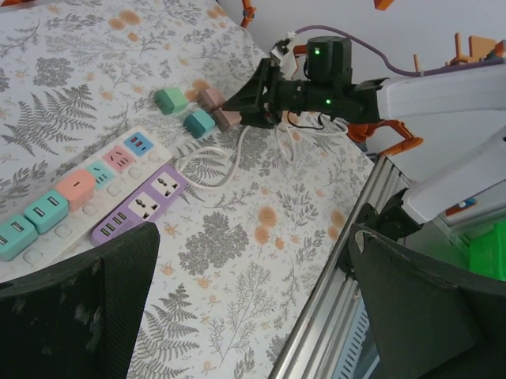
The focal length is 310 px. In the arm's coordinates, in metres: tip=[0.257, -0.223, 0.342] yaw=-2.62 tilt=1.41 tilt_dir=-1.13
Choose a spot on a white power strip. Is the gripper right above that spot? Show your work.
White power strip: at (60, 240)
Going straight down, the gripper lands at: (140, 316)
Error right in the image ≈ -0.115 m
Error up in the image ≈ 0.074 m
Image right, in the arm's axes = (cos(yaw), sin(yaw)) = (cos(-2.62), sin(-2.62)) = (-0.867, -0.498)
Image up, in the arm's axes = (-sin(yaw), cos(yaw)) = (0.498, -0.867)
Move = error right × image right + error up × image up = -0.115 × (-0.867, -0.498) + 0.074 × (0.498, -0.867) = (0.137, -0.007) m
Goal = tip + move = (0.257, -0.223) + (0.137, -0.007) = (0.394, -0.230) m
Distance to move = √(0.137² + (-0.007)²) = 0.137 m
Lined up (within 0.02 m)? 0.137 ≥ 0.02, so no
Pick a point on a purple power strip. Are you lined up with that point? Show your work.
Purple power strip: at (150, 200)
Going straight down, the gripper lands at: (140, 316)
Error right in the image ≈ -0.019 m (measured in the arm's xy plane; from this camera angle, the point appears right of the landing spot)
Error up in the image ≈ 0.154 m
Image right, in the arm's axes = (cos(yaw), sin(yaw)) = (cos(-2.62), sin(-2.62)) = (-0.867, -0.498)
Image up, in the arm's axes = (-sin(yaw), cos(yaw)) = (0.498, -0.867)
Move = error right × image right + error up × image up = -0.019 × (-0.867, -0.498) + 0.154 × (0.498, -0.867) = (0.093, -0.124) m
Goal = tip + move = (0.257, -0.223) + (0.093, -0.124) = (0.350, -0.347) m
Distance to move = √(0.093² + (-0.124)²) = 0.155 m
Lined up (within 0.02 m)? 0.155 ≥ 0.02, so no
